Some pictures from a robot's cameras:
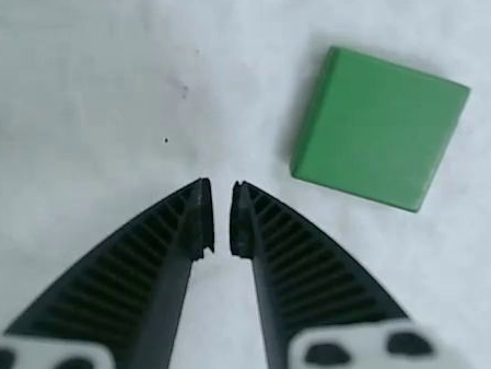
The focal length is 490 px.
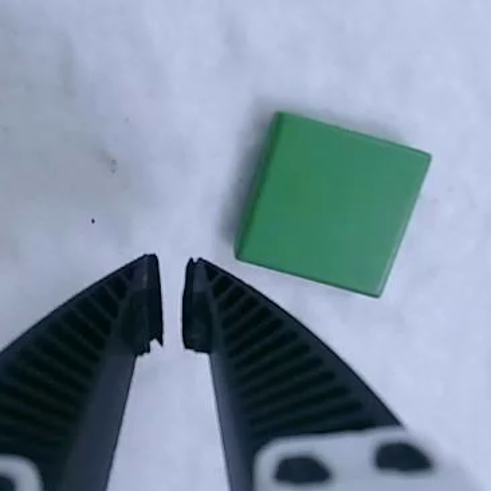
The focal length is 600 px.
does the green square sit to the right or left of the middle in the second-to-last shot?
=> right
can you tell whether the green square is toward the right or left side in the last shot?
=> right
